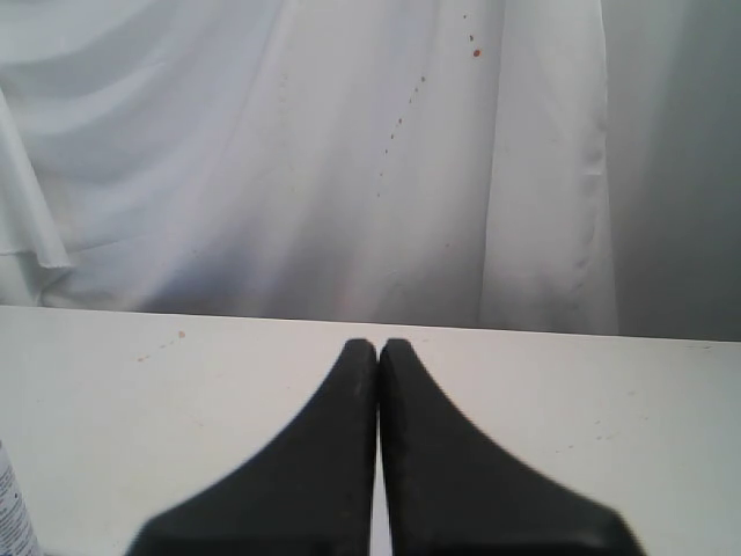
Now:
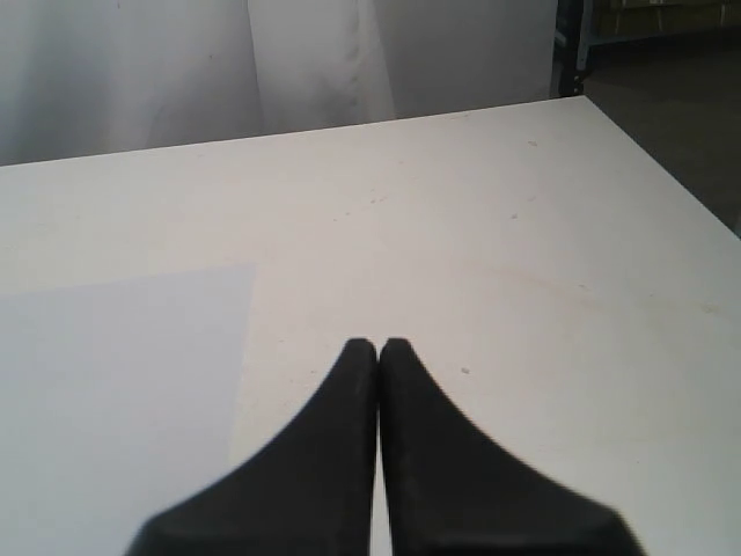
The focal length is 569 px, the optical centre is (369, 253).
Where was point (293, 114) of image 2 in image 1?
[512, 308]
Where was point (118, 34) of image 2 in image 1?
[371, 224]
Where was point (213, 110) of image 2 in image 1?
[437, 294]
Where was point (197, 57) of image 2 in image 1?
[432, 249]
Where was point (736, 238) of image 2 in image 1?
out of view
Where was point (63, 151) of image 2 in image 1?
[304, 310]
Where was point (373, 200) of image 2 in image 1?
[599, 439]
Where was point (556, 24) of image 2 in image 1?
out of view
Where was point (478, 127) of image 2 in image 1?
[722, 367]
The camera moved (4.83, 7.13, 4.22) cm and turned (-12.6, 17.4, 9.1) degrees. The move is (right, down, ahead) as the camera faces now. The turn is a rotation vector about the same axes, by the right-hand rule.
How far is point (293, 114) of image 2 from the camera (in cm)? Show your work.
In image 1: (512, 308)
Lens distortion: small
With the camera's turn undone = (512, 308) rotated by (12.6, -17.4, -9.1) degrees = (333, 173)
Parallax in y = 173 - 114 = 59 px
Pixels from centre = 173 - 253 = -80 px
Depth = (focal length × move down - pixels from centre × move ahead) / parallax = (569 × 7.13 - (-80) × 4.22) / 59 = (4056.97 - (-337.6)) / 59 = 4394.57 / 59 = 74.5 cm
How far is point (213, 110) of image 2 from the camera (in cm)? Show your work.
In image 1: (437, 294)
Lens distortion: small
With the camera's turn undone = (437, 294) rotated by (12.6, -17.4, -9.1) degrees = (258, 170)
Parallax in y = 170 - 110 = 60 px
Pixels from centre = 170 - 253 = -83 px
Depth = (focal length × move down - pixels from centre × move ahead) / parallax = (569 × 7.13 - (-83) × 4.22) / 60 = (4056.97 - (-350.26)) / 60 = 4407.23 / 60 = 73.5 cm
